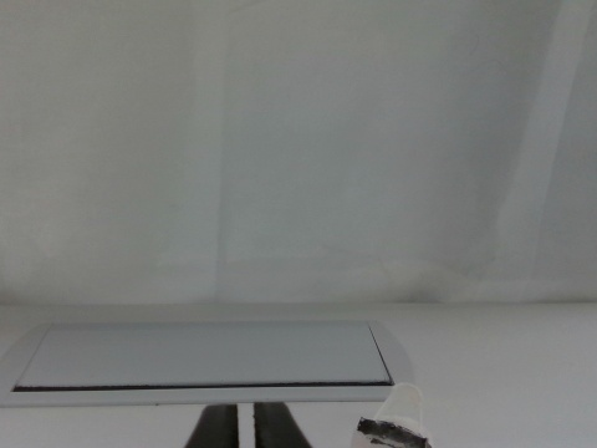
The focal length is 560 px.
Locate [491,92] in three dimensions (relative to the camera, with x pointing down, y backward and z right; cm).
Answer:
(-12.0, -52.9, 17.7)

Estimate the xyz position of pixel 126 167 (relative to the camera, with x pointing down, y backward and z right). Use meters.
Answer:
(-0.053, -0.517, -0.160)

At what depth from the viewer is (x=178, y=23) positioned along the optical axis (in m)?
0.47

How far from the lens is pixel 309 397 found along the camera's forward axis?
43.6 cm

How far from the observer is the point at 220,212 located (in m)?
0.54

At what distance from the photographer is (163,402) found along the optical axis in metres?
0.42

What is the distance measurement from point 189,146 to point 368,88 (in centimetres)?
17.0

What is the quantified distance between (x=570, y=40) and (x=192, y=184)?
0.36m

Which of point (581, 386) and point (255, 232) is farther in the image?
point (255, 232)

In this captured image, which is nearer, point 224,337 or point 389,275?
point 224,337

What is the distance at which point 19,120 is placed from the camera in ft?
1.61

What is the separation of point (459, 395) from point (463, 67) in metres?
0.28

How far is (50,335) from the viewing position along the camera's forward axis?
0.50 m

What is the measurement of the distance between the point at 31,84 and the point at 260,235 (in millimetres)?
248

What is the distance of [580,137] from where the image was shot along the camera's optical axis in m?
0.56

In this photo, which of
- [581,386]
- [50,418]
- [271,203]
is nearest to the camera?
[50,418]

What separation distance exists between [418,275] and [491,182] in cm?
11.9

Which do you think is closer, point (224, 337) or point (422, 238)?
point (224, 337)

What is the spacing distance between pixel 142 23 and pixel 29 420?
32.3 centimetres

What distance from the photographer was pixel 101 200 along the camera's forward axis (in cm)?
52.9

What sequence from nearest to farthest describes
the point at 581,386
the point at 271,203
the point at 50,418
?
the point at 50,418 → the point at 581,386 → the point at 271,203

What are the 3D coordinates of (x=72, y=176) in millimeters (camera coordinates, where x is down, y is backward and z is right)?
(-45, -518, -211)

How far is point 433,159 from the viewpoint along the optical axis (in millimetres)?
549
